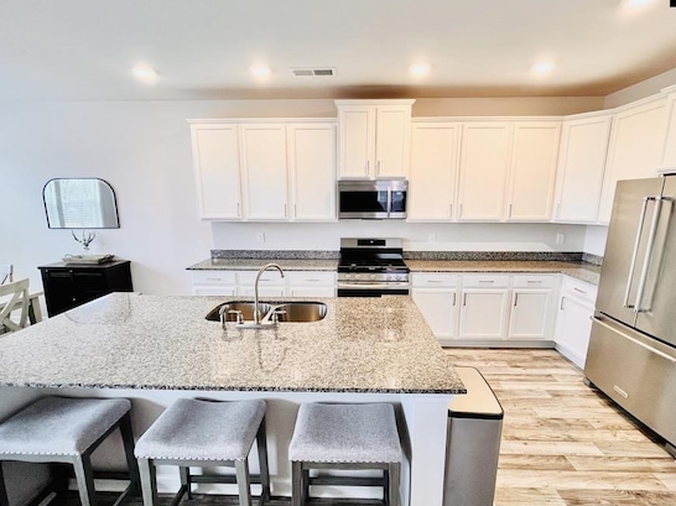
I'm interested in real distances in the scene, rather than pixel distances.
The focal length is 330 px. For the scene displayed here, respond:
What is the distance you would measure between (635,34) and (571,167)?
1.34 meters

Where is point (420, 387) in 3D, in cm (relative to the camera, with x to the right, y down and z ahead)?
(31, 50, 120)

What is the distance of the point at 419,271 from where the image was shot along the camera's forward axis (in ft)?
11.2

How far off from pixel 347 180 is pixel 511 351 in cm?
257

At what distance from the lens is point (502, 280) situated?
3.40 metres

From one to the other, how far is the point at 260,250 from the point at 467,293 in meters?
2.47

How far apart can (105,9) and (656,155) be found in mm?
3977

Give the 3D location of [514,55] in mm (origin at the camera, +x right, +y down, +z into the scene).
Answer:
(1374, -1531, 2568)

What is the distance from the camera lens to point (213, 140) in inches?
144

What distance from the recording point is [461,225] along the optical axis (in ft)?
12.8

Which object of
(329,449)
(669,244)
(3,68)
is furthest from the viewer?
(3,68)

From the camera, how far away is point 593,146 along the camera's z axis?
3.15 metres

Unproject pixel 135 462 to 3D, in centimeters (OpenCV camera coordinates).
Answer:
(-108, 112, 176)

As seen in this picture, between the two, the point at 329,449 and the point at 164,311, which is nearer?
the point at 329,449

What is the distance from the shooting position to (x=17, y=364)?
55.9 inches

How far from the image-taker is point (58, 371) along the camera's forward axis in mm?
1356

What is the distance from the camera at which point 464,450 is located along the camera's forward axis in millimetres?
1479

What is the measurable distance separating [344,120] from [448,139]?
1.12 meters

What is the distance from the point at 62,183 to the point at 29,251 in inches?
39.2

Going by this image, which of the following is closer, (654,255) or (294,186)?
(654,255)

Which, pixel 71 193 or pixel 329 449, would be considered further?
pixel 71 193

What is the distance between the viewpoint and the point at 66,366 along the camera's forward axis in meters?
1.39

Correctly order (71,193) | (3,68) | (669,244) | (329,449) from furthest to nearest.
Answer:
(71,193) → (3,68) → (669,244) → (329,449)
